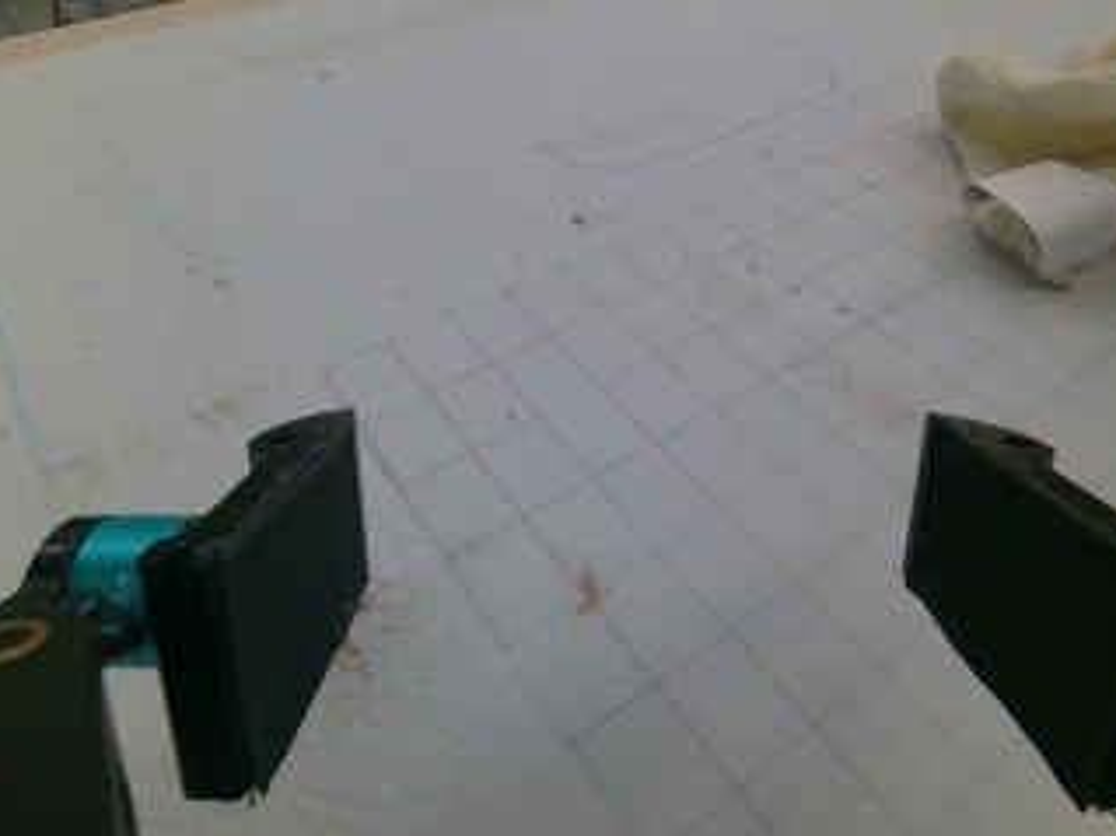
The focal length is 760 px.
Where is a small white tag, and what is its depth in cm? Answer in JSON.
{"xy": [1072, 204], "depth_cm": 23.2}
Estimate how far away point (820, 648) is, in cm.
15.5
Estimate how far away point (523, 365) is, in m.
0.21
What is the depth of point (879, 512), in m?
0.18
